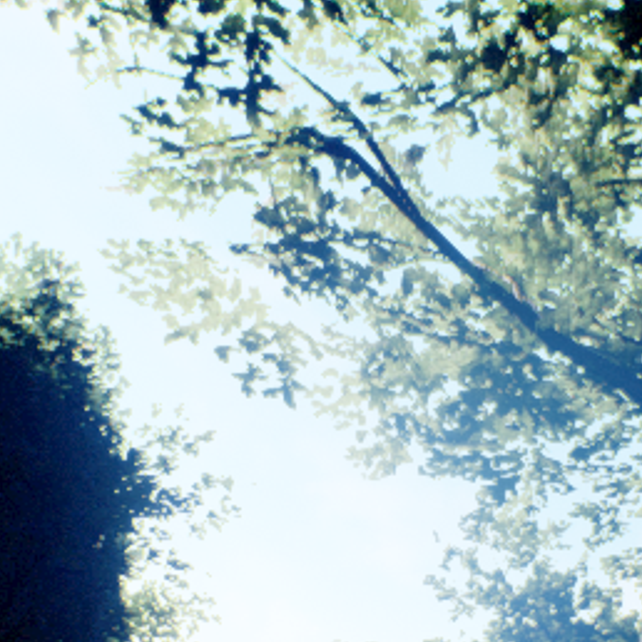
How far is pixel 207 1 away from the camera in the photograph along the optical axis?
3288 millimetres

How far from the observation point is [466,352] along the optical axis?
20.2 feet

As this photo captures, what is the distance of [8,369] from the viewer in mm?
49436

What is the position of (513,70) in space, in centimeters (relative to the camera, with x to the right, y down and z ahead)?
(79, -96, 344)

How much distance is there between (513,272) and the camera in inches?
205

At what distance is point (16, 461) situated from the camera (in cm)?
4827

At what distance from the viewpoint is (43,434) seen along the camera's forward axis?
49.0 m

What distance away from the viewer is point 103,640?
69.7 m

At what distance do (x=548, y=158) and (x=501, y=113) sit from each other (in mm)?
385

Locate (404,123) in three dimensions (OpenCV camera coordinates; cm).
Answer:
(42, -90, 410)

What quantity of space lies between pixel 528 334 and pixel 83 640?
7051 cm

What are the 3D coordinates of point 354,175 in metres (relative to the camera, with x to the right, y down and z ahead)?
(0.25, -0.93, 5.79)

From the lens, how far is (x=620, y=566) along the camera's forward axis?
42203 millimetres

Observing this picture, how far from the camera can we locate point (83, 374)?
52469mm
